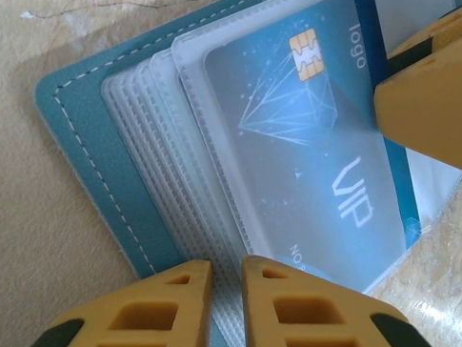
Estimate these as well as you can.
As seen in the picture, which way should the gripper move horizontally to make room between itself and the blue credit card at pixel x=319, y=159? Left
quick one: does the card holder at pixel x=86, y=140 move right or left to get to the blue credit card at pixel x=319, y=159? Right
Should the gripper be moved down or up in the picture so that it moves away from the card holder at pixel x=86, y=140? Down
